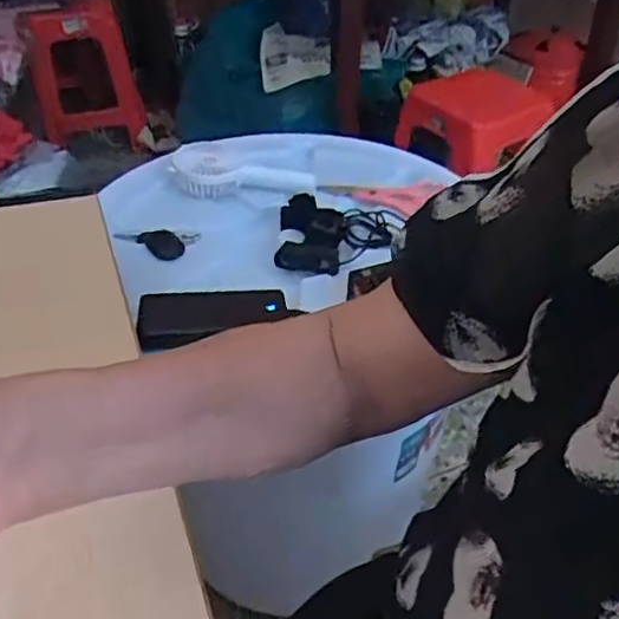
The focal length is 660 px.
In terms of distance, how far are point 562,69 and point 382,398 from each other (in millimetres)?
2270

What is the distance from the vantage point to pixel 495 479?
11.93 inches

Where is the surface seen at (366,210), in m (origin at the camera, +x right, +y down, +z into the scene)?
(0.080, -0.138, 0.920)

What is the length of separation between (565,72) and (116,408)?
240.7 centimetres

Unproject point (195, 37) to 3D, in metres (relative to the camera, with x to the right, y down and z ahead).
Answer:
(-0.460, -1.100, 2.680)

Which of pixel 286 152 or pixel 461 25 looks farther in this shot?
pixel 461 25

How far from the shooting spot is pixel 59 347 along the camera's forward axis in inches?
30.88

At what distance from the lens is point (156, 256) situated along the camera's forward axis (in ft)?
2.747

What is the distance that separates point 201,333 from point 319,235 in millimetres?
228

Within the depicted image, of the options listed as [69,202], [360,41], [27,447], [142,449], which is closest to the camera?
[27,447]

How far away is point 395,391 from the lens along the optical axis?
38.6 cm

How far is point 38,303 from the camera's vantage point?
755 mm

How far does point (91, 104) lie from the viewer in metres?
2.611

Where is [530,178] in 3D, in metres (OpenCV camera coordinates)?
(0.096, -0.056, 0.282)

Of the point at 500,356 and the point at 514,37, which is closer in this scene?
the point at 500,356

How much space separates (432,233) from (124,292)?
51.6cm

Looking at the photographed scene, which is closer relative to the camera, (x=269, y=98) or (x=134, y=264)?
(x=134, y=264)

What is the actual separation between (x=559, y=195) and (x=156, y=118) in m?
2.746

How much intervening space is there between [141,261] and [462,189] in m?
0.535

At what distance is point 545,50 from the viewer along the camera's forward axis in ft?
7.477

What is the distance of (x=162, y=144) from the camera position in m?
2.797

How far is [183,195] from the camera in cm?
93.1

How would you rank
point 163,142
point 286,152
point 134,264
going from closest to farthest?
point 134,264
point 286,152
point 163,142
